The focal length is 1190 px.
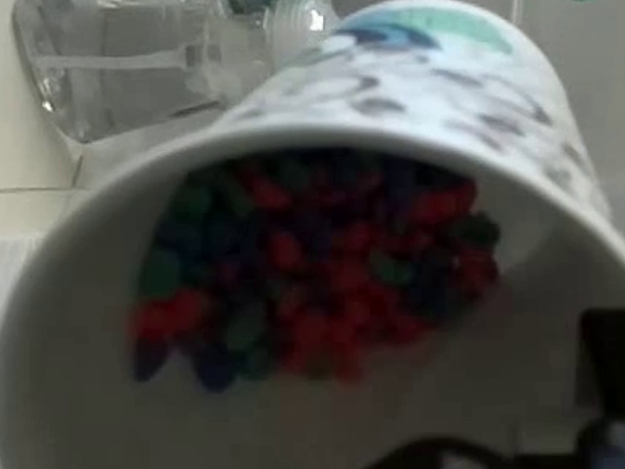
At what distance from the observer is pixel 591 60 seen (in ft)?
1.769

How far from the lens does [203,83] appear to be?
0.524m

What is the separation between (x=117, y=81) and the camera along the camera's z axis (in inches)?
21.04

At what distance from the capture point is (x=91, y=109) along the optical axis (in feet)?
1.781

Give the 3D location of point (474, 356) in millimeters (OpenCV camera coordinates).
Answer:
(28, 21, 200)

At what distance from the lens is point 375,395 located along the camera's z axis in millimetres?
200

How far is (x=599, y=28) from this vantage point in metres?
0.548

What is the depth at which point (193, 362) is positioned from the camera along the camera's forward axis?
0.617 ft

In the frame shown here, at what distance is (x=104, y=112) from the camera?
54.3cm

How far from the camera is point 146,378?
0.596ft
